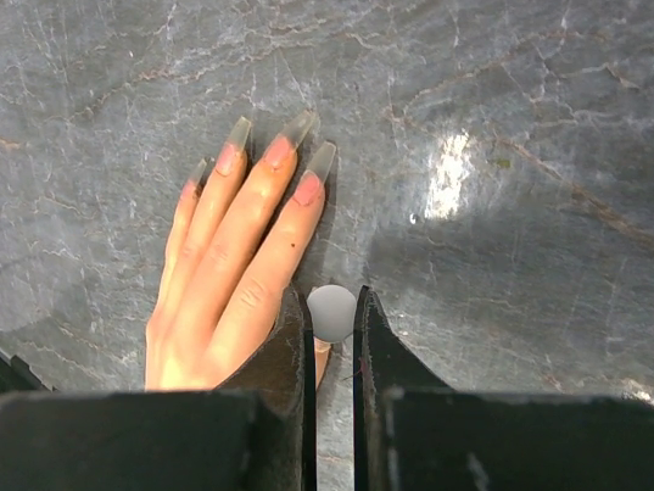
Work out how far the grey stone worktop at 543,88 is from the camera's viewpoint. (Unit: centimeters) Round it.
12

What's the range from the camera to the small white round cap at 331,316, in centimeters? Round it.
13

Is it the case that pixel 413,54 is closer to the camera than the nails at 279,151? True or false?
true

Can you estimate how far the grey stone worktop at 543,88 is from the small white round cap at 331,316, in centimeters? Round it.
8

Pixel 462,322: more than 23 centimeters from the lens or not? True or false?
false

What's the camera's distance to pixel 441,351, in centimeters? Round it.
16

